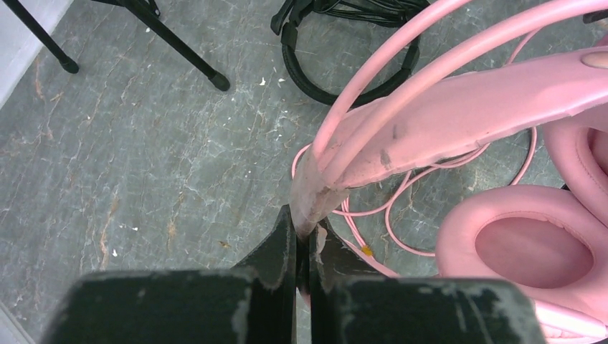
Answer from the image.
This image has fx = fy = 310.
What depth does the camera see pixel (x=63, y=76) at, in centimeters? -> about 47.7 centimeters
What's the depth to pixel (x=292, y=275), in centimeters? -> about 7.1 centimeters
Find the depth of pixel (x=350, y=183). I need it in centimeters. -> about 10.2 centimeters
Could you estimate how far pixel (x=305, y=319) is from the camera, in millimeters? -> about 106 millimeters
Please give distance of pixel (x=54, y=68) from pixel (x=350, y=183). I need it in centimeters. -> about 58.6 centimeters
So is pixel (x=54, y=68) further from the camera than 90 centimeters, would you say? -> no
